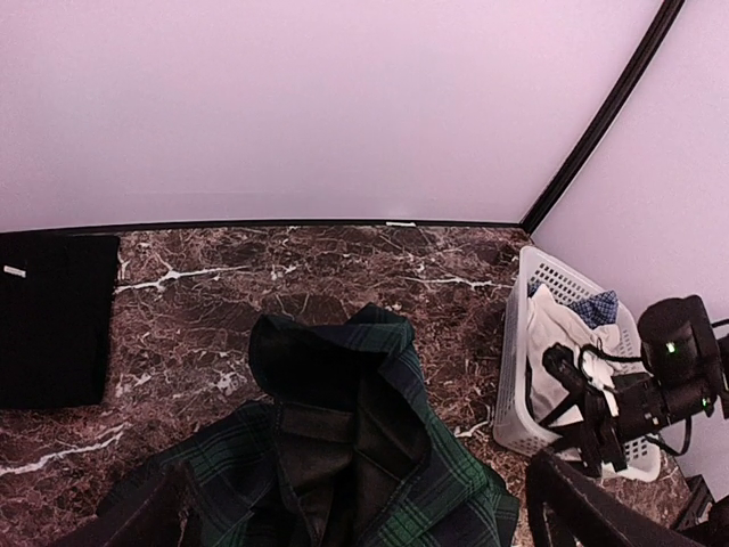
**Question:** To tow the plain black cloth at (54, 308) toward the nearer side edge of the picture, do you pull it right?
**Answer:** no

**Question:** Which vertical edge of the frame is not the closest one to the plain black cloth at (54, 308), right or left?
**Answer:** right

